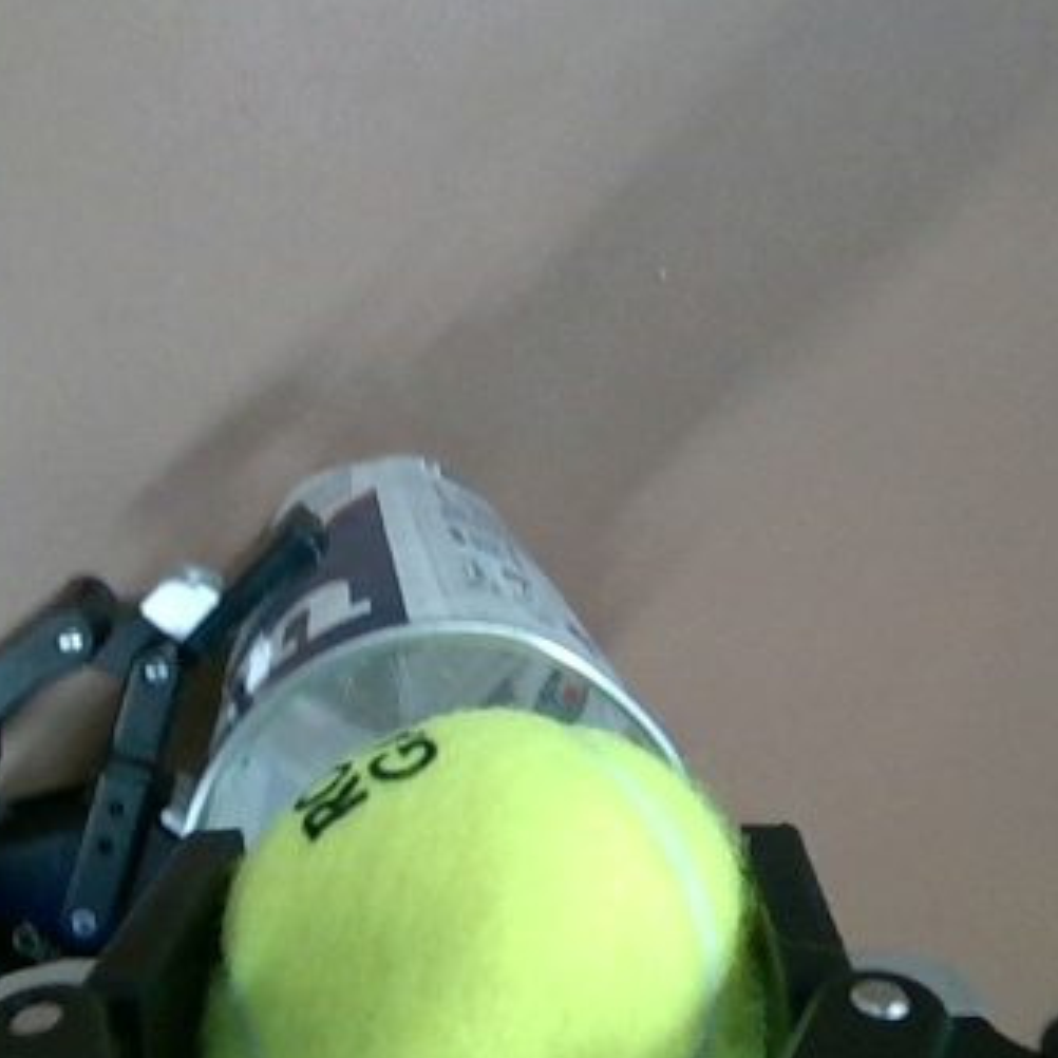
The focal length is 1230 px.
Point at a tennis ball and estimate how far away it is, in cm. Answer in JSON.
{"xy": [489, 977], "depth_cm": 11.5}
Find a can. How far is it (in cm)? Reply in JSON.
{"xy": [426, 612], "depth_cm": 22.5}
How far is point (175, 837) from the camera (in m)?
0.29
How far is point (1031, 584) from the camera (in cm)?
42.5
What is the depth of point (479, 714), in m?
0.14
